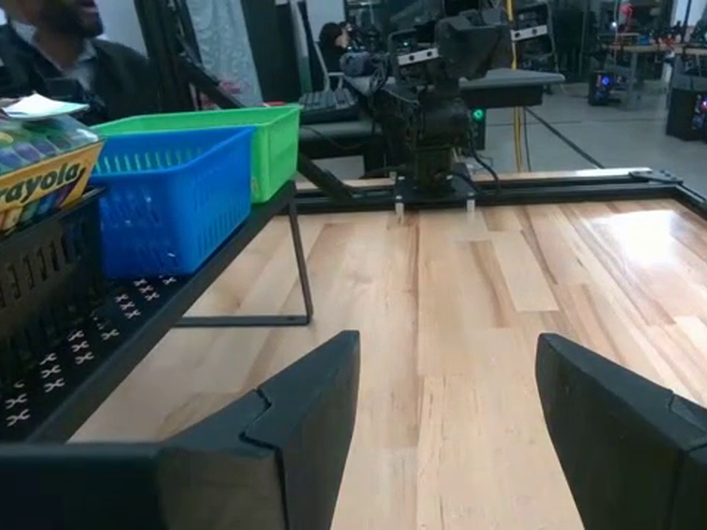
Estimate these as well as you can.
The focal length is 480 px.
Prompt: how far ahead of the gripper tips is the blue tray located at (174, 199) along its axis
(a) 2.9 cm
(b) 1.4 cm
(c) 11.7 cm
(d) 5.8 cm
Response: c

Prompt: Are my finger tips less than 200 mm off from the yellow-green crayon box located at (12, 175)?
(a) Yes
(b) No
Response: a

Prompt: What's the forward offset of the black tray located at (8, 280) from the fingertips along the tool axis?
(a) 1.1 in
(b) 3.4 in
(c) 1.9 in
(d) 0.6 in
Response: c

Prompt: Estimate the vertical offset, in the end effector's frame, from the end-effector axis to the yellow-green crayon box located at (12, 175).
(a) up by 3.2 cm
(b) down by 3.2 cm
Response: a

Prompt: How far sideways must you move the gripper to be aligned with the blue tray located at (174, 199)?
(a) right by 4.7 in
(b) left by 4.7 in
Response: b

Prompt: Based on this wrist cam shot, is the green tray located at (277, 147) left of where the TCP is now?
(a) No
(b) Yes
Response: b

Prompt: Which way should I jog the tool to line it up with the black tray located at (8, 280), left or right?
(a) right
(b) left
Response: b

